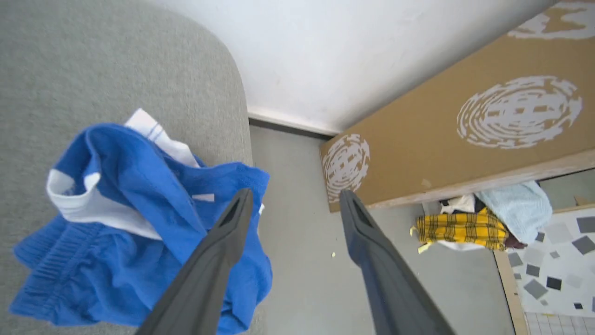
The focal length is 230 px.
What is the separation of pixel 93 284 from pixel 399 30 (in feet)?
1.872

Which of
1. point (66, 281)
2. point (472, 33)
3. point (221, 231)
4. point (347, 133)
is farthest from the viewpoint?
point (347, 133)

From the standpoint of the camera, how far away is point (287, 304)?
572 millimetres

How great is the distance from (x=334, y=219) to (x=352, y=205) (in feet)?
2.202

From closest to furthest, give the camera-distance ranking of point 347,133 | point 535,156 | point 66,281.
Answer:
point 66,281 → point 535,156 → point 347,133

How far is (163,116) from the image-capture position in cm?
24.2

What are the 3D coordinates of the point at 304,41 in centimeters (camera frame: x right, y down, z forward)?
(1.9, -25.1, 45.6)

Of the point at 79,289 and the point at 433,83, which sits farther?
the point at 433,83

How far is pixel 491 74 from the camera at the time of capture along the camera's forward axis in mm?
427

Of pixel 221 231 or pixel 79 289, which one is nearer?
pixel 221 231

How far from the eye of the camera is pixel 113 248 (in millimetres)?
155

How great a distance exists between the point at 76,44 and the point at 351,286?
2.530 feet

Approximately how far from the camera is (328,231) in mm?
715

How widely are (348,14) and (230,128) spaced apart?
0.310 meters

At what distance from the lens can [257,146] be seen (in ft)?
2.252

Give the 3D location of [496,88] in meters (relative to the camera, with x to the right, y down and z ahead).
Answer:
(0.379, -0.148, 0.417)

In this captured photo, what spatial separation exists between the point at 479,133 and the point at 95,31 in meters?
0.611

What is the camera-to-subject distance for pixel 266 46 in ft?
1.500

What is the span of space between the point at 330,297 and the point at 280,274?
17.2 centimetres

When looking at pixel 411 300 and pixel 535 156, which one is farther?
pixel 535 156

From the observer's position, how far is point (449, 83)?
0.497 m

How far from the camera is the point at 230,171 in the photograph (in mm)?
185

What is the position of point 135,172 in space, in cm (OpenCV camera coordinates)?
(-10.8, 0.4, 15.5)
